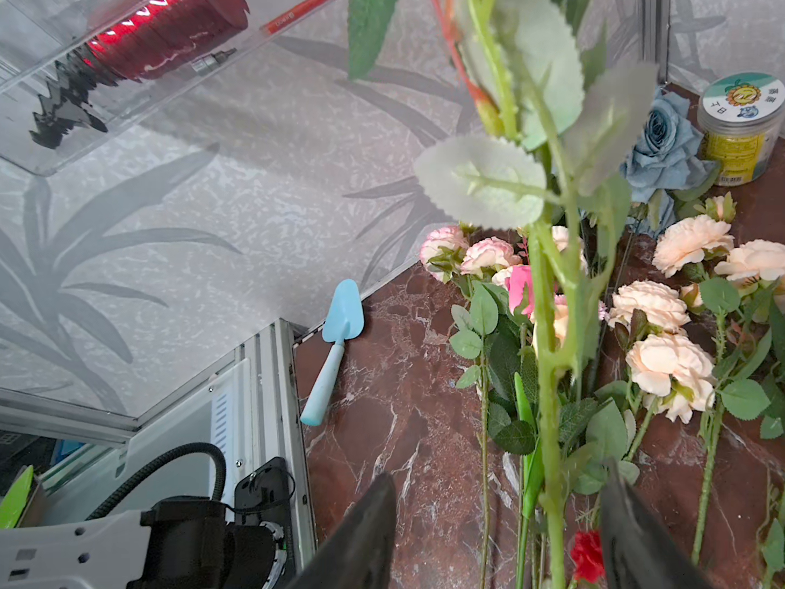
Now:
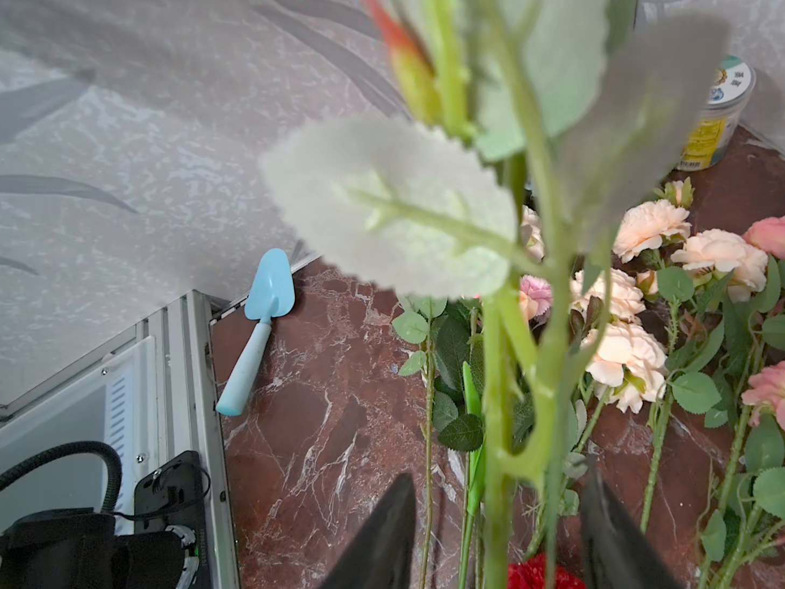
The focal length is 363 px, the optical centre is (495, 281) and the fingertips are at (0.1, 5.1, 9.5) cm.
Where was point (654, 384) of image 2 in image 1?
[703, 393]
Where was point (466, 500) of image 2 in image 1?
[520, 506]
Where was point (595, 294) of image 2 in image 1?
[638, 307]
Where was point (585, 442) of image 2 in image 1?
[635, 451]
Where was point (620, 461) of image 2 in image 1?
[673, 471]
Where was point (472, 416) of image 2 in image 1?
[524, 422]
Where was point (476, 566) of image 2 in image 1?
[532, 569]
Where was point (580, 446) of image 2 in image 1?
[630, 456]
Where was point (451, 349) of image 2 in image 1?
[503, 363]
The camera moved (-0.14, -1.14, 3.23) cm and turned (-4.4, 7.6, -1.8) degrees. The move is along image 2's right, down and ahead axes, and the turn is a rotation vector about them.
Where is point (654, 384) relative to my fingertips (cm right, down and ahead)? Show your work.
In image 1: (703, 393)
Lens distortion: small
Without the rotation = (703, 393) rotated by (4.4, -7.6, 1.8) degrees = (637, 362)
Shift in y = 362 - 384 = -22 px
Pixels from centre = 362 - 281 = 81 px
Depth = (focal length * move down - pixels from centre * move ahead) / shift = (363 * (-1.14) - 81 * 3.23) / (-22) = (-413.82 - 261.63) / (-22) = -675.45 / (-22) = 30.7 cm
Right of the camera ~ 13.5 cm
Down from the camera ~ 8.1 cm
From the fingertips = (right, down, depth) - fingertips = (13.5, 8.1, 30.7) - (0.1, 5.1, 9.5) = (13.4, 3.0, 21.2) cm
Is that point where the fingertips would close? no
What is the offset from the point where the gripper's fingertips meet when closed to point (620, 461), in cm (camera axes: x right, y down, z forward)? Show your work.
In image 1: (673, 471)
Lens distortion: small
Without the rotation = (673, 471) rotated by (4.4, -7.6, 1.8) degrees = (607, 432)
Shift in y = 432 - 461 = -29 px
Pixels from centre = 432 - 281 = 151 px
Depth = (focal length * move down - pixels from centre * move ahead) / shift = (363 * (-1.14) - 151 * 3.23) / (-29) = (-413.82 - 487.73) / (-29) = -901.55 / (-29) = 31.1 cm
Right of the camera ~ 10.8 cm
Down from the camera ~ 14.4 cm
From the fingertips = (right, down, depth) - fingertips = (10.8, 14.4, 31.1) - (0.1, 5.1, 9.5) = (10.7, 9.3, 21.6) cm
Is that point where the fingertips would close? no
